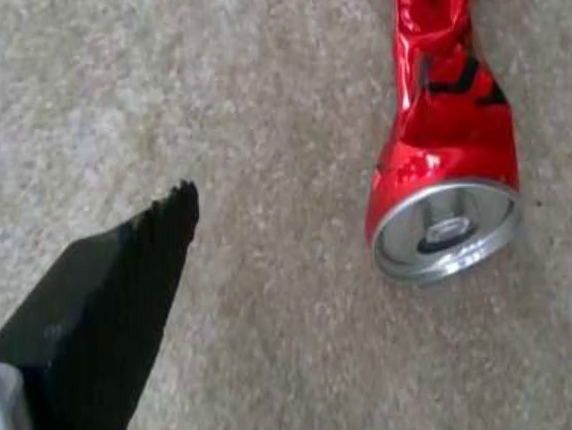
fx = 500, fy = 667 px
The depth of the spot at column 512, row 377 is 0.175 m.
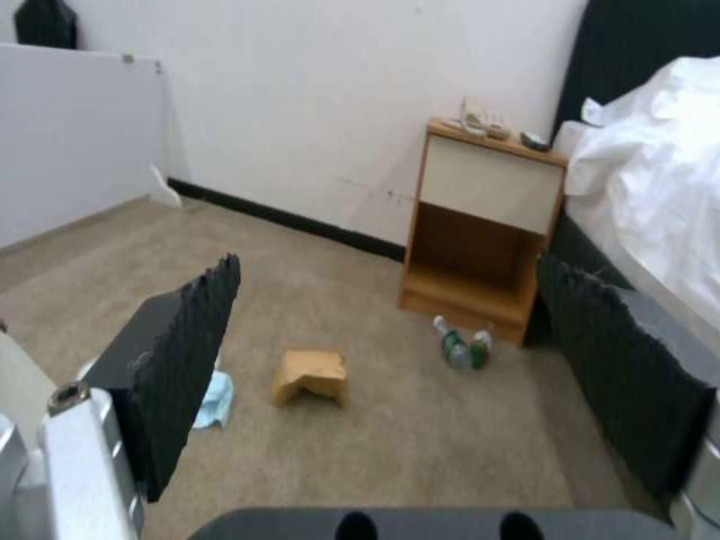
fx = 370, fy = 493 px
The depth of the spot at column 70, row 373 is 0.734 m.
